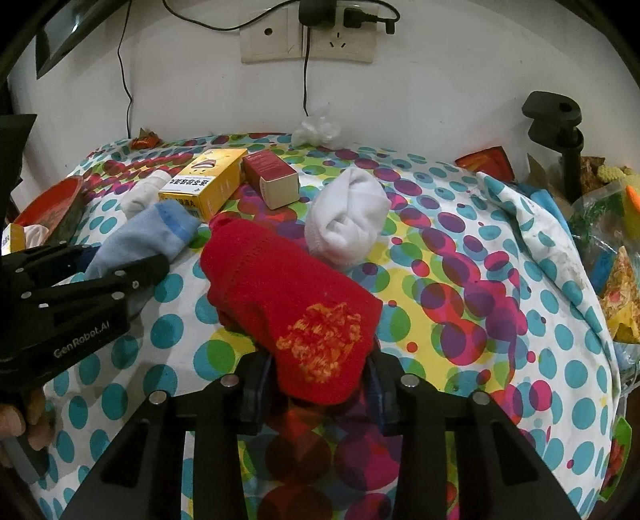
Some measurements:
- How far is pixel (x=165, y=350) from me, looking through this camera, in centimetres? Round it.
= 12
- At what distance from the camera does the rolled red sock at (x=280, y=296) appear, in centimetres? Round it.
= 9
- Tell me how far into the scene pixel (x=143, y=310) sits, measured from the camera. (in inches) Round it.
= 5
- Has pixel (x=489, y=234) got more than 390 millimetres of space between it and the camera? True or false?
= False
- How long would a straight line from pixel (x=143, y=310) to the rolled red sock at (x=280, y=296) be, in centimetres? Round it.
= 11
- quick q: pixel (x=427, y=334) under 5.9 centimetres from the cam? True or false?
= False
